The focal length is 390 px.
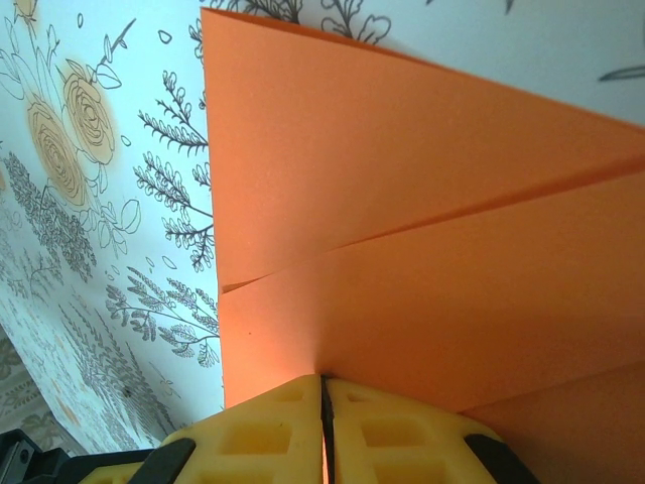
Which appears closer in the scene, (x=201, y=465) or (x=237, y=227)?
(x=201, y=465)

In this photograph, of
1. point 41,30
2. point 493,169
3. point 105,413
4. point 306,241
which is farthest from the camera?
point 105,413

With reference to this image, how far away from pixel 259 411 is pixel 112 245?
0.10 meters

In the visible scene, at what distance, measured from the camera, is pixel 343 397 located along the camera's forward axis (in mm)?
76

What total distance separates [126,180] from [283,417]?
85 mm

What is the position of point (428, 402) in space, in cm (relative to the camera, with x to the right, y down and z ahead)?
(1.9, 3.0, 7.3)

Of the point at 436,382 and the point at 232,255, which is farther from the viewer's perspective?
the point at 232,255

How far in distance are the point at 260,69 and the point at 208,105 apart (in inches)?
0.67

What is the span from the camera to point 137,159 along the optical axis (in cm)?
10.6

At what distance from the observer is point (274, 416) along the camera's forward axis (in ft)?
0.23

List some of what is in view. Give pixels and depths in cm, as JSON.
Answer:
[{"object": "orange layers", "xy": [403, 201], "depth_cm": 5.8}]

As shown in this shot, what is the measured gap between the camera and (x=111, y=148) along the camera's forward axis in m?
0.11

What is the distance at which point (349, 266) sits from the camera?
0.228ft

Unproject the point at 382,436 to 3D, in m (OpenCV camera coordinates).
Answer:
(0.010, 0.035, 0.070)

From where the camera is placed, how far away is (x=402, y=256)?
6.2 centimetres

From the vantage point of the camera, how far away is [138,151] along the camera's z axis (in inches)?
4.13

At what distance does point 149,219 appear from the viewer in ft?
0.38
